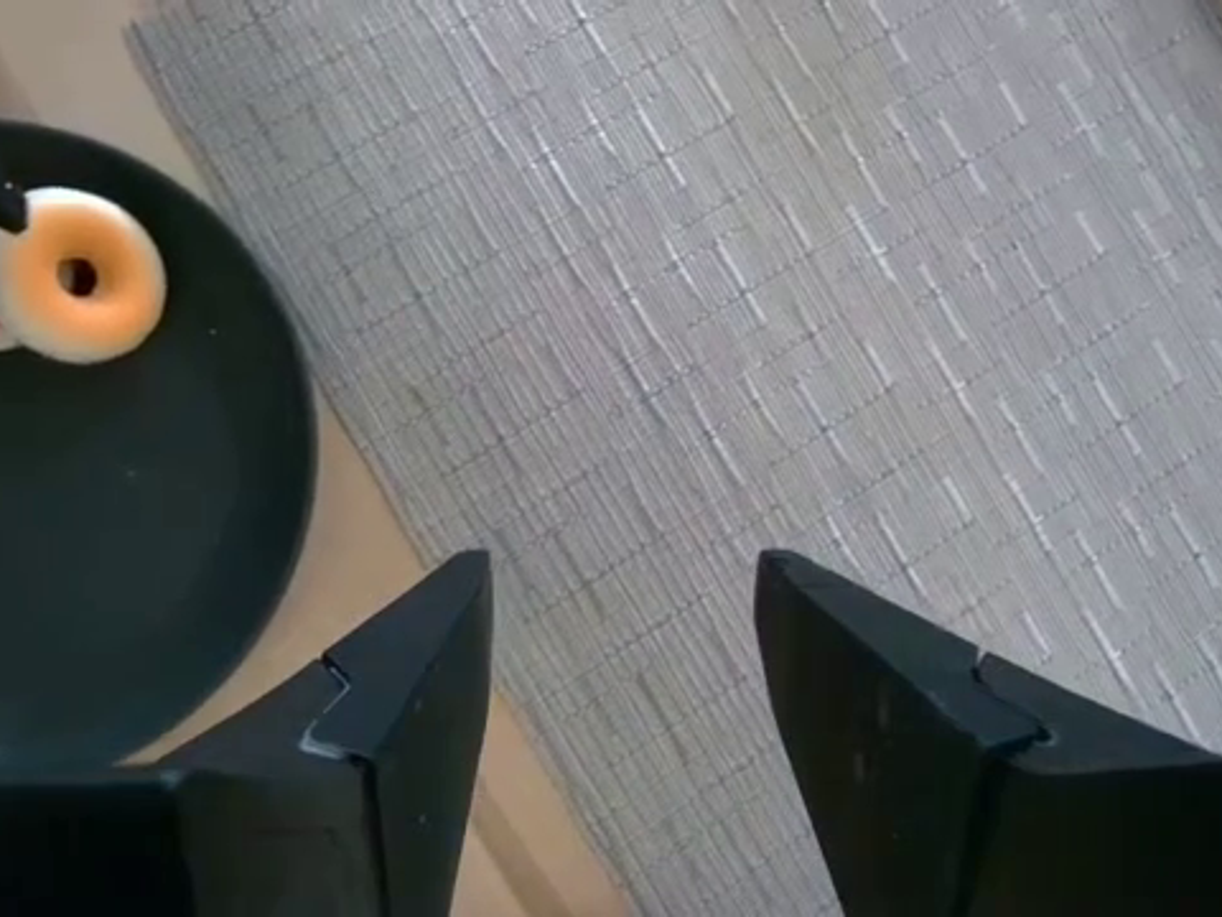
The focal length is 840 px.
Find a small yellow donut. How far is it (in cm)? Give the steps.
Position in the image: (72, 276)
Edges: (71, 189), (71, 360)
Span in pixels = 360 - 189 = 171 px
Real span ≈ 5.0 cm
Distance = focal length · real span / span in pixels = 840 · 5.0 / 171 = 24.6 cm
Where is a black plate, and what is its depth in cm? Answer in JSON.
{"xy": [16, 597], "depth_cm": 25.1}
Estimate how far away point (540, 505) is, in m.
0.277
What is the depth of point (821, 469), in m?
0.288
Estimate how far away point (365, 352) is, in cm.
27.5
